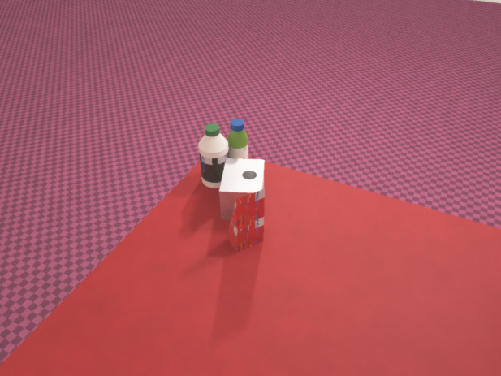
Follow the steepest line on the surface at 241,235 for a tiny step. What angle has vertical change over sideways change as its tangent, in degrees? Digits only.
90
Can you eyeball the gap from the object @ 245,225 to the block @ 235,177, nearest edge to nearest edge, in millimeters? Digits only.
16
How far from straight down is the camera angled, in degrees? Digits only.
50
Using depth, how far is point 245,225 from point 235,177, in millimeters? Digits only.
118
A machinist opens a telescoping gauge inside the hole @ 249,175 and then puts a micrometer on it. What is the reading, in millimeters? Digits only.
30
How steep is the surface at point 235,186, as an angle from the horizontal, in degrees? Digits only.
0
